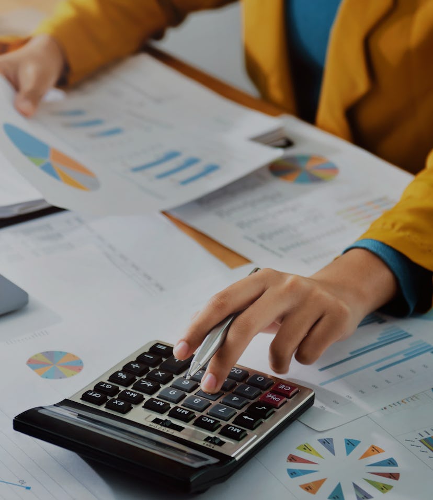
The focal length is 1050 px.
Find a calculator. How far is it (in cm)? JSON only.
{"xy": [170, 420], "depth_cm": 66.1}
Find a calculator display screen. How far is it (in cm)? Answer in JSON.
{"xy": [129, 435], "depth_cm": 64.1}
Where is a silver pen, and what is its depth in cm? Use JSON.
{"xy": [212, 342], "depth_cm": 68.8}
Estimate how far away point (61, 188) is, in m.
0.897
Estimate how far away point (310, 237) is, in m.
0.922
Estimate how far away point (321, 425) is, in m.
0.685
